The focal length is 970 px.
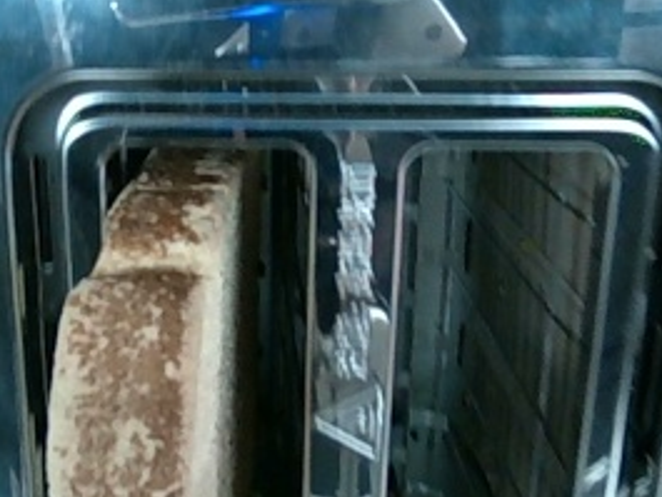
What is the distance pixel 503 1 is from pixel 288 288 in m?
0.067

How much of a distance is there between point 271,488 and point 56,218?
0.253 ft

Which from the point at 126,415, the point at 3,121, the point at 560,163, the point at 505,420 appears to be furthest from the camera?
the point at 505,420

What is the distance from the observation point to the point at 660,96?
164mm

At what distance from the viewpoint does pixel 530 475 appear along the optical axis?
0.676ft

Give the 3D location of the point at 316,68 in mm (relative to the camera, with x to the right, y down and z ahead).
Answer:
(-3, -29, 157)

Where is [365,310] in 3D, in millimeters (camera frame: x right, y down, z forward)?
(6, 11, 175)

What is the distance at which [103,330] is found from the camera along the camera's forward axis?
5.42 inches

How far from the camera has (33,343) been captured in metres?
0.172

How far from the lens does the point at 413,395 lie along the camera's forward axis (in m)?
0.224

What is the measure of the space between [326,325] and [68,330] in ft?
0.172

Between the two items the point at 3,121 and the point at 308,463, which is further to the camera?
the point at 308,463

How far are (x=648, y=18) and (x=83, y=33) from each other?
90 millimetres

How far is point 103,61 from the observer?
0.510ft

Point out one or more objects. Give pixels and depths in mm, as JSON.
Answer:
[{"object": "bread slice", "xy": [128, 425], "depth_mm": 132}]

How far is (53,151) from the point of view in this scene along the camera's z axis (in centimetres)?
16.0

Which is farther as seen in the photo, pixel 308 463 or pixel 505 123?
pixel 308 463

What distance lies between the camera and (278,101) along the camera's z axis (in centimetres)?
15.9
